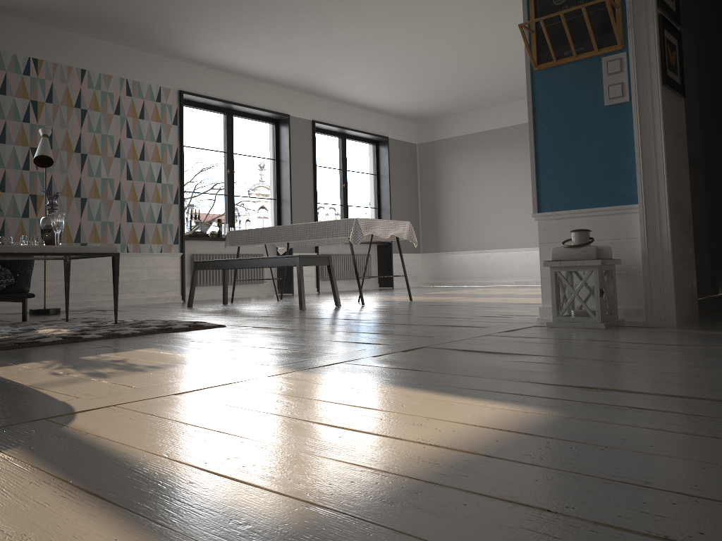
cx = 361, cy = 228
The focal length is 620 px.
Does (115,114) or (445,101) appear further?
(445,101)

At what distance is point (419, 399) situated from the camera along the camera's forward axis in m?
1.45

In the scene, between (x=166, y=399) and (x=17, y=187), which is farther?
(x=17, y=187)

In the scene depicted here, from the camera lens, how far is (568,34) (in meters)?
3.30

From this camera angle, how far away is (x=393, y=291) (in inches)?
348

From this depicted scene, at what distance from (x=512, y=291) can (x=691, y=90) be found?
3.13 m

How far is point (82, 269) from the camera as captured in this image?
6.71 m

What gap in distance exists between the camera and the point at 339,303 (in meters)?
5.44

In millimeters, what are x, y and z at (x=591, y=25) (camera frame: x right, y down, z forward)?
(1225, -1077, 3320)

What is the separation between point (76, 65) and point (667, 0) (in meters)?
5.95

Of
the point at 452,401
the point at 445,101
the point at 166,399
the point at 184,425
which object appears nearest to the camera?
the point at 184,425

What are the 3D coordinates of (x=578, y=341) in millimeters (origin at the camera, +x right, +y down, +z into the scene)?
(859, 448, 2464)

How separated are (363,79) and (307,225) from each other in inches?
138

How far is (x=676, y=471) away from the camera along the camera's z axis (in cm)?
90

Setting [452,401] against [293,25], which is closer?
[452,401]

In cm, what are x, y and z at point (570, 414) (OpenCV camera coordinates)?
(42, 38, 126)

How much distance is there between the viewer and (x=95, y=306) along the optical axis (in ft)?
22.2

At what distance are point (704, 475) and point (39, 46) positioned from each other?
7.21 meters

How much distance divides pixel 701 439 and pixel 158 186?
23.4 ft

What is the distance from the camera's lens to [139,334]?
328 cm

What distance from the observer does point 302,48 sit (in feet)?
24.6

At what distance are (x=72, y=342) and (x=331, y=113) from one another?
23.9 feet

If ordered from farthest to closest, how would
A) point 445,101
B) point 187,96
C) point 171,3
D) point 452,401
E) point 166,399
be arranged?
point 445,101 → point 187,96 → point 171,3 → point 166,399 → point 452,401
